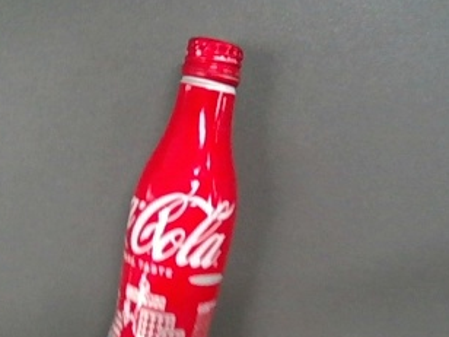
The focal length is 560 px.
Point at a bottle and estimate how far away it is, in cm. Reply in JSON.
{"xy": [184, 206], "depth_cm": 25.6}
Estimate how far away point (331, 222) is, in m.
0.306
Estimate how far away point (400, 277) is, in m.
0.311
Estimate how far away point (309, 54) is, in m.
0.290
